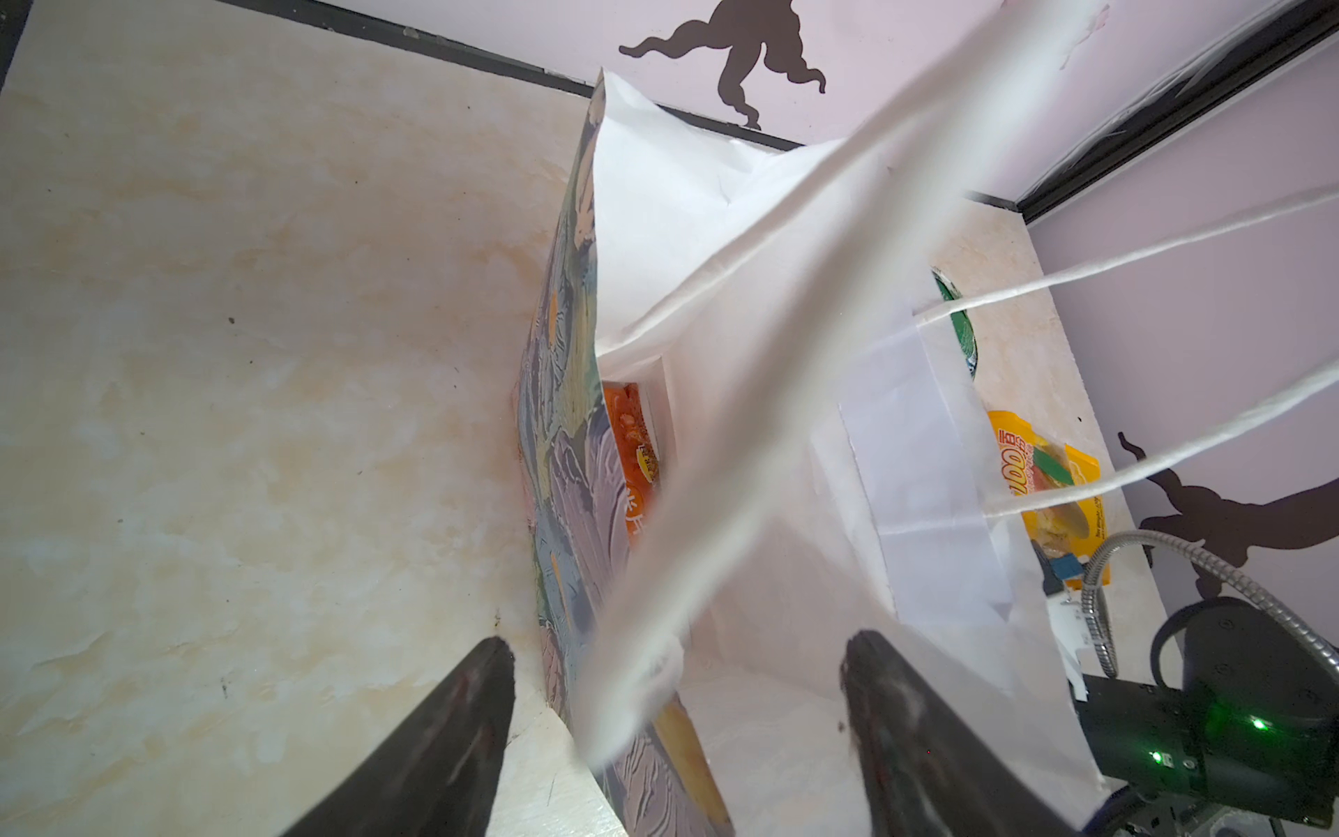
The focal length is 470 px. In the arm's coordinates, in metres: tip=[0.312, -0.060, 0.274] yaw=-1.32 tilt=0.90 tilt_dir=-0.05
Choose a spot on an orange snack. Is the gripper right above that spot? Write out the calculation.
Orange snack: at (639, 448)
Going straight down, the gripper lands at: (539, 620)
Offset right in the picture ≈ 0.060 m
Offset up in the picture ≈ 0.110 m
Picture right, in the arm's axes = (cos(yaw), sin(yaw)) = (cos(-1.32), sin(-1.32)) = (0.248, -0.969)
Picture up, in the arm's axes = (-sin(yaw), cos(yaw)) = (0.969, 0.248)
Move = offset right · picture right + offset up · picture up = 0.060 · (0.248, -0.969) + 0.110 · (0.969, 0.248) = (0.121, -0.031) m
Target = tip + move = (0.312, -0.060) + (0.121, -0.031) = (0.433, -0.091) m
Length of the move = √(0.121² + (-0.031)²) = 0.125 m
Lined up (within 0.02 m)? 0.125 ≥ 0.02, so no
